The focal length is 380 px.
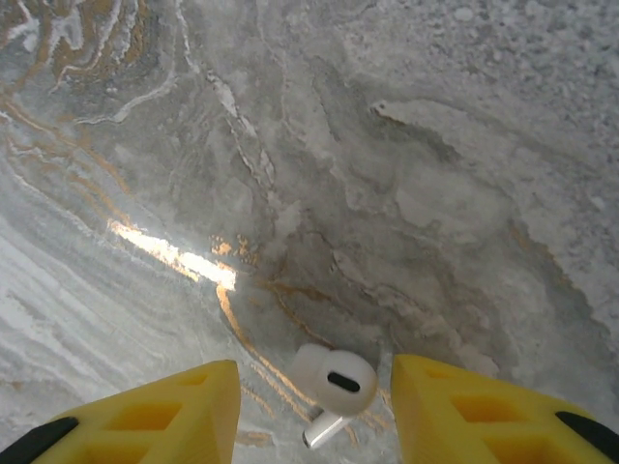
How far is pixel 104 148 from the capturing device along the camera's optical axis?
3.79 inches

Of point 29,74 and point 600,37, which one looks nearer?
point 600,37

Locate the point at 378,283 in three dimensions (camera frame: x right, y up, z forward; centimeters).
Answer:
(1.7, -1.3, 9.4)

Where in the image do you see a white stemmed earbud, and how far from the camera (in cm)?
(331, 380), 9.6 cm

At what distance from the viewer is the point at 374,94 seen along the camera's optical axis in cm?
8.2

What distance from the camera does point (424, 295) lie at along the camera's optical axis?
0.303ft

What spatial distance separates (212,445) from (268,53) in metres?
0.08

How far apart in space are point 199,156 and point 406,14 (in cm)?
5.6

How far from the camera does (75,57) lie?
0.09 metres

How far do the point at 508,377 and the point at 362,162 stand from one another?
0.07 m

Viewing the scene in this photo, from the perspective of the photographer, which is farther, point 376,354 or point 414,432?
point 376,354

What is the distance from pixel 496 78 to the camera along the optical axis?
0.08 m

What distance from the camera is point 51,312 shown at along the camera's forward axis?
0.375ft

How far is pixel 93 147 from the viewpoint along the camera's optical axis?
0.10 metres

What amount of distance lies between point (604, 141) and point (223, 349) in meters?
0.10

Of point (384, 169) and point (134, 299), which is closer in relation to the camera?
point (384, 169)

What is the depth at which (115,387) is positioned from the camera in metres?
0.12

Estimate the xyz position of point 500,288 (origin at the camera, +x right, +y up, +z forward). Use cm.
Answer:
(4.5, -1.3, 8.9)
